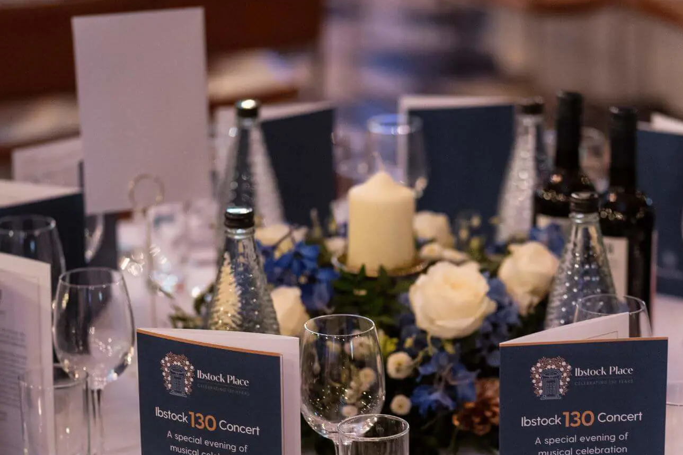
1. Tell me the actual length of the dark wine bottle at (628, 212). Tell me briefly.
Looks like 0.24 m.
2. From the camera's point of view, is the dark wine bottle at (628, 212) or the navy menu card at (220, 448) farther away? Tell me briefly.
The dark wine bottle lies farther out.
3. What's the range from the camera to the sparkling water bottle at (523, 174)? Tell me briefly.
I'd estimate 2.58 m.
